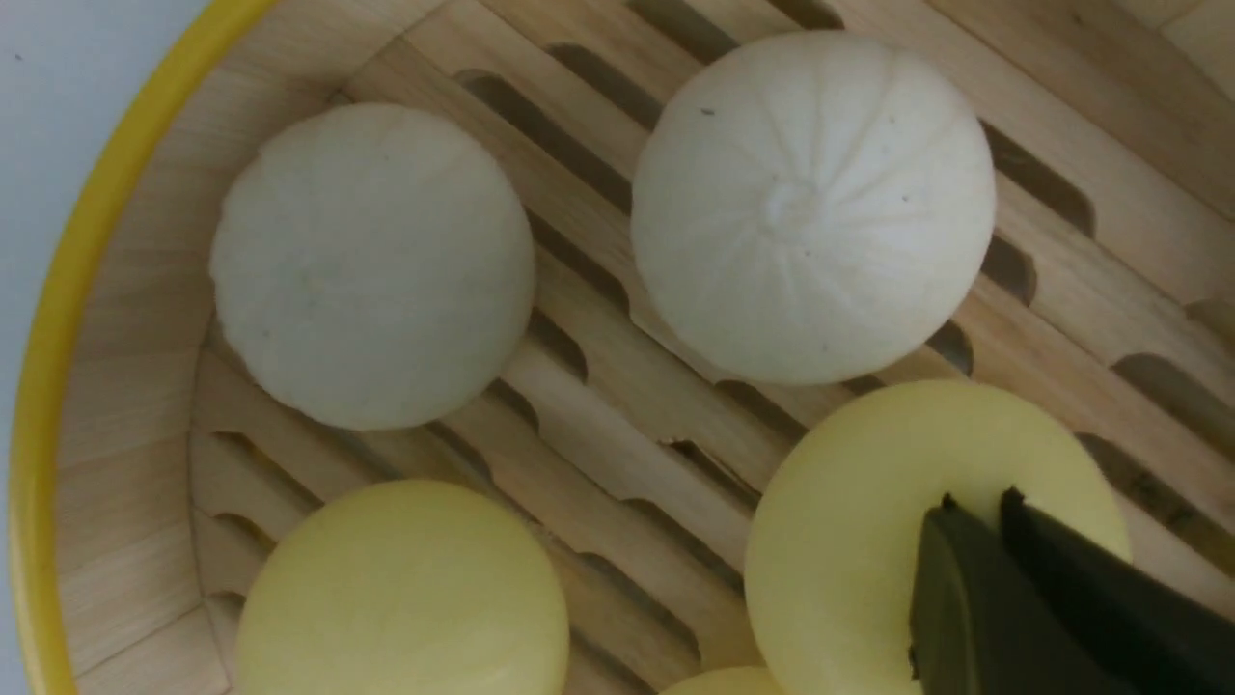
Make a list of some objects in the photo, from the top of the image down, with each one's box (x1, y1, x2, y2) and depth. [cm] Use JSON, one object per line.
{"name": "bamboo steamer basket", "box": [11, 0, 1235, 695], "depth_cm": 16.8}
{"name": "yellow bun", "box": [746, 381, 1130, 695], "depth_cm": 12.1}
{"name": "yellow bun", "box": [236, 481, 569, 695], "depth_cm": 13.9}

